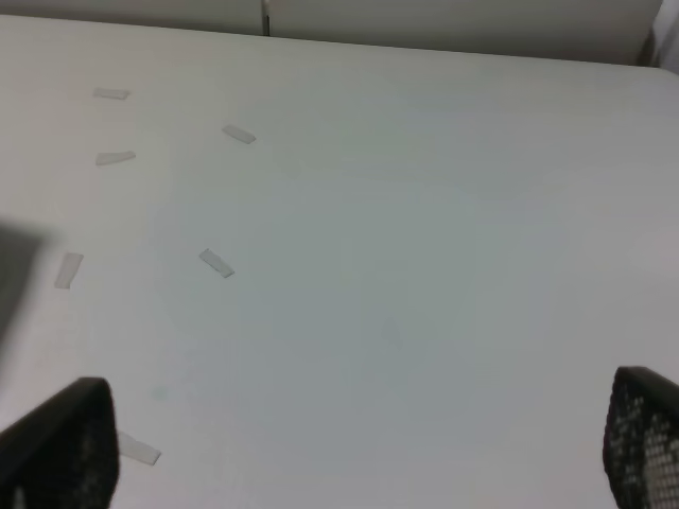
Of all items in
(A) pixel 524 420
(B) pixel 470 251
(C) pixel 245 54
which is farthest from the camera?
(C) pixel 245 54

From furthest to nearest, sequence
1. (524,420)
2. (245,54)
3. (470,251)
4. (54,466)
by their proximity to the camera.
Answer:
(245,54) > (470,251) > (524,420) > (54,466)

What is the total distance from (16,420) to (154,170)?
0.758 ft

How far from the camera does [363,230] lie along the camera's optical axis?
50.1 cm

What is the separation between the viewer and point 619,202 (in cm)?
53.9

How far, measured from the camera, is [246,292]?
452 mm

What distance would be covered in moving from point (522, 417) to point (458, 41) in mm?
452

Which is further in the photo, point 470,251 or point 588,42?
point 588,42

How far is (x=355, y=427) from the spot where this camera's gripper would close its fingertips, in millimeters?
272

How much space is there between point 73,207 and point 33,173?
0.181 feet

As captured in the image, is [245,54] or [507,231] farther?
[245,54]

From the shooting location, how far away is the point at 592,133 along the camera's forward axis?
0.603 m

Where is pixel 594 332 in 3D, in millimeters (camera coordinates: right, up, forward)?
(172, -53, 442)

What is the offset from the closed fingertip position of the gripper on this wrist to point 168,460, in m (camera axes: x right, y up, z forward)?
(-0.099, -0.085, 0.243)

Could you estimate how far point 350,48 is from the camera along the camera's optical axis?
0.674m

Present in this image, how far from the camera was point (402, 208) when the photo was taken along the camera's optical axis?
52.0cm

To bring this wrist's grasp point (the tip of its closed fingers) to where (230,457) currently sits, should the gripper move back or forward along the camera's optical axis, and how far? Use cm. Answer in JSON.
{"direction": "forward", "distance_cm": 24.6}

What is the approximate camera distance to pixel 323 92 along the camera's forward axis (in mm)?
621

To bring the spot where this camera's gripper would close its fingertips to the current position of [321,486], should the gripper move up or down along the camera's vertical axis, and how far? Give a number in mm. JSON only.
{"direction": "down", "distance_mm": 97}

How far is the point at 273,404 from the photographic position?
0.391m

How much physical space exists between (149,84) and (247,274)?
25.5 centimetres

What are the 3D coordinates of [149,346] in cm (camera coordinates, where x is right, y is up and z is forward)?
(-12.4, -5.9, 41.6)

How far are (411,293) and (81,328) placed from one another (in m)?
0.222

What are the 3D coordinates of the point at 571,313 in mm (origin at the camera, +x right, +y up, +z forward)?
(160, -41, 453)

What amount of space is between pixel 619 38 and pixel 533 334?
423mm

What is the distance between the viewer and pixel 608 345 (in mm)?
435
